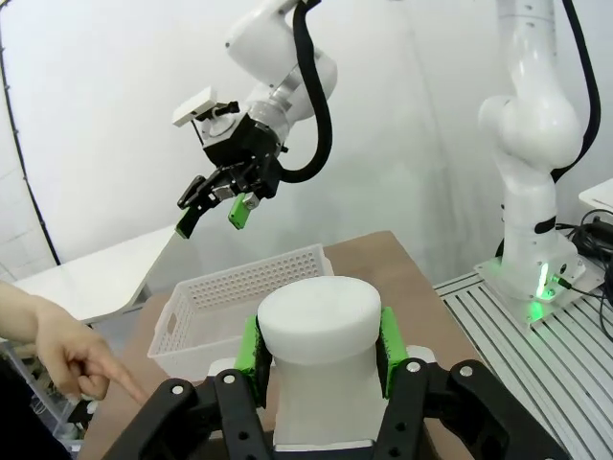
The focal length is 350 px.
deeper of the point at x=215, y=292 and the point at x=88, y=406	point at x=88, y=406
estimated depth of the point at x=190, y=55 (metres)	1.19
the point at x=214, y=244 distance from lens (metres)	1.50
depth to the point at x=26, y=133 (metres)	1.28
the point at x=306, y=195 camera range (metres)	1.44
